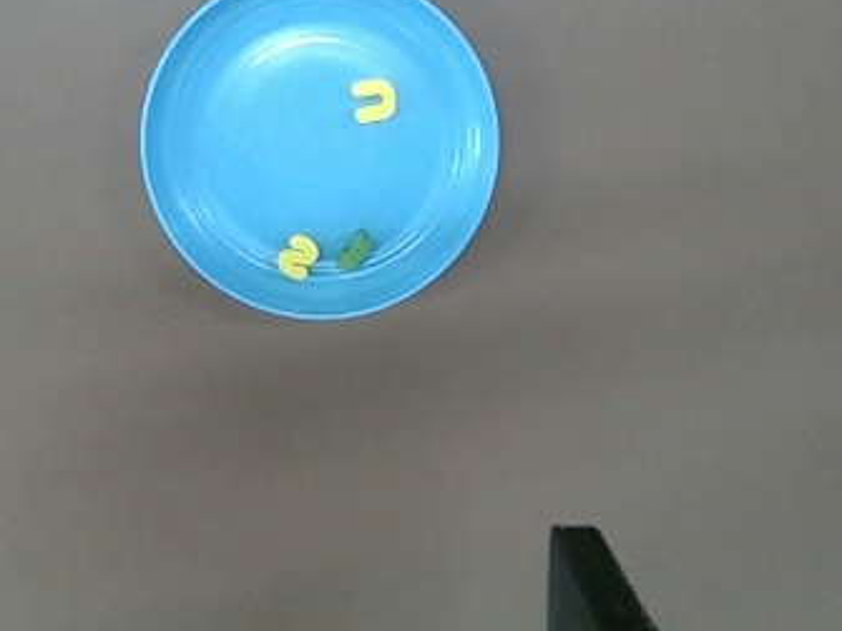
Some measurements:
Q: In gripper terms, how much left/right and up/down until the tool tip points at the blue plate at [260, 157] (inches)? Positive means left and down.
A: [1.1, -1.6]
Q: From the tips of the fingers, how far forward along the approach axis is the blue plate (inches)?
A: 15.7
